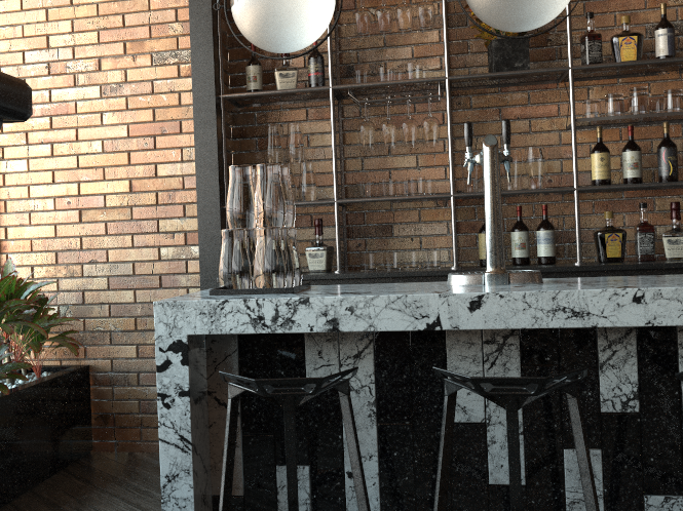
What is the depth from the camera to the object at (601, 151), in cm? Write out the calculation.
Edges: (599, 126), (601, 184)
Physical span across the line of sight ≈ 28.5 cm
Span in the image = sqrt((601 - 599)^2 + (184 - 126)^2) = 58 px
Focal length ≈ 910 px
Distance from the camera = focal length * physical span / span in the image = 910 * 28.5 / 58 = 447.2 cm
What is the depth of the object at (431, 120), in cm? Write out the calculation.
Edges: (427, 95), (427, 141)
Physical span across the line of sight ≈ 23.8 cm
Span in the image = 141 - 95 = 46 px
Distance from the camera = focal length * physical span / span in the image = 910 * 23.8 / 46 = 470.8 cm
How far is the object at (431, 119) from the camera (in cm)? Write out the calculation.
Edges: (431, 93), (428, 141)
Physical span across the line of sight ≈ 23.9 cm
Span in the image = sqrt((431 - 428)^2 + (141 - 93)^2) = 48 px
Distance from the camera = focal length * physical span / span in the image = 910 * 23.9 / 48 = 453.1 cm
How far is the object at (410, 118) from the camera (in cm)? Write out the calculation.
Edges: (410, 96), (410, 146)
Physical span across the line of sight ≈ 24.7 cm
Span in the image = 146 - 96 = 50 px
Distance from the camera = focal length * physical span / span in the image = 910 * 24.7 / 50 = 449.5 cm
